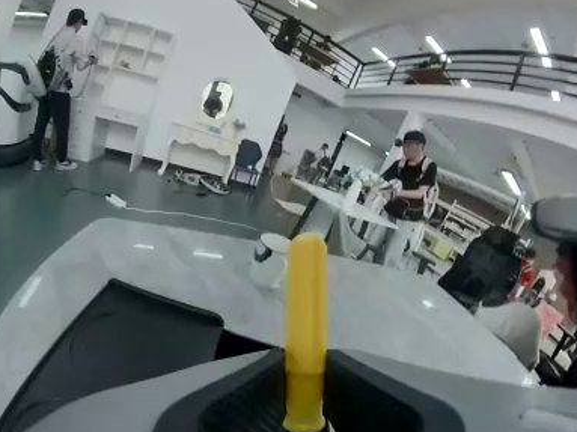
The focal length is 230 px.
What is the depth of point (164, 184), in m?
2.596
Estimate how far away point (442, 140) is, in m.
4.149
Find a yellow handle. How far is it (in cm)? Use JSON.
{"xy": [306, 348], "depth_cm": 9.8}
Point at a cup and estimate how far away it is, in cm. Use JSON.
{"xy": [268, 262], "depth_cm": 40.5}
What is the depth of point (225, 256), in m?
0.482
